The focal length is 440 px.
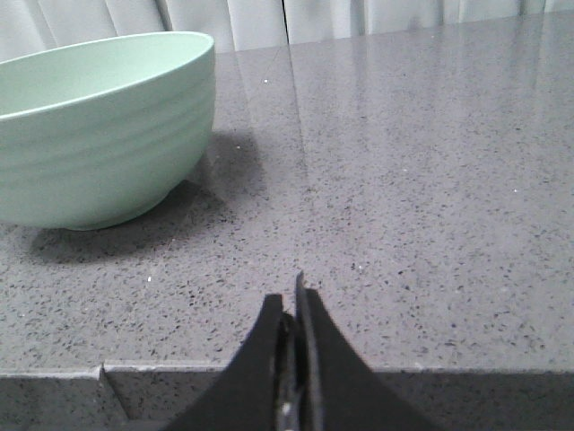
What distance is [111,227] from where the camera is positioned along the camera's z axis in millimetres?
297

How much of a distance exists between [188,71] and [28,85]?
0.189 m

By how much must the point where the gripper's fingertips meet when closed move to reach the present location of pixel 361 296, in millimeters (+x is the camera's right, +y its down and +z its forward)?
(34, 12, 94)

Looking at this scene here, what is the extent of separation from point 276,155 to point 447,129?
5.47 inches

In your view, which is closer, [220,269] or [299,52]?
[220,269]

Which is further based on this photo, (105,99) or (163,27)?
(163,27)

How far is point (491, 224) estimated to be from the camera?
24.3 centimetres

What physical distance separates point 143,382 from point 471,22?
69.0 cm

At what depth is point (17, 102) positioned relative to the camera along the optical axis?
0.352m

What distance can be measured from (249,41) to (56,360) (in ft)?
2.086

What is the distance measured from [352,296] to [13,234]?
0.796ft

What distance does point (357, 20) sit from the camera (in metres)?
0.705

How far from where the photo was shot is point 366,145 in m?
0.353

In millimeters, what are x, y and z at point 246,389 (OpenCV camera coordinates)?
(-6, 30, 72)

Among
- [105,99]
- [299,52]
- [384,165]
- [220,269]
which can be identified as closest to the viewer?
[105,99]

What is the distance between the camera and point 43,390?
0.202m

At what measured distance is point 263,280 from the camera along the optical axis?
23.1cm

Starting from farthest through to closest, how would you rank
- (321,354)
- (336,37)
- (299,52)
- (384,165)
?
(336,37) > (299,52) > (384,165) > (321,354)

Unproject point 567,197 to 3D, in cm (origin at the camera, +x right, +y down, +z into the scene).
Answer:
(16.2, -0.5, 25.5)

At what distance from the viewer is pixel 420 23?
69.4cm

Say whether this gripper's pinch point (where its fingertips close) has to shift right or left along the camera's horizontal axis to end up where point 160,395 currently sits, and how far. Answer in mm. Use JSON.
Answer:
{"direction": "left", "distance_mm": 58}

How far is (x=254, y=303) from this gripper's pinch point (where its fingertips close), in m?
0.104

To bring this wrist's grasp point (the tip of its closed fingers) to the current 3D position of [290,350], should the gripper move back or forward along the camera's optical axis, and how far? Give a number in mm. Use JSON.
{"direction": "back", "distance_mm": 21}

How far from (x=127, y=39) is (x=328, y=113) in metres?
0.189

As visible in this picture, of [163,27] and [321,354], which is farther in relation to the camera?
[163,27]

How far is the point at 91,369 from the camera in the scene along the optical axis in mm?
197

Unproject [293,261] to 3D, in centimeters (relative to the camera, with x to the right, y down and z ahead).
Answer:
(0.5, 3.1, 24.0)
